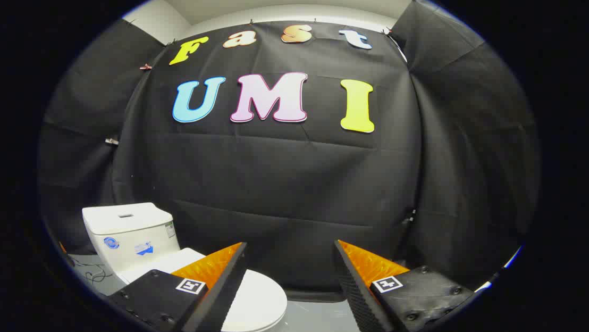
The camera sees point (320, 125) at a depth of 69.8 cm.
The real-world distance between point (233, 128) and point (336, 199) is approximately 55.5 cm.
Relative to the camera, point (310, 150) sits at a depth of 69.0 cm.
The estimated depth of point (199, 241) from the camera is 67.9 cm.
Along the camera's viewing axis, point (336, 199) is 66.3 cm out.
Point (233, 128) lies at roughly 72.3 cm from the camera.
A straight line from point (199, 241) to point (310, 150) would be 71.5 cm long.
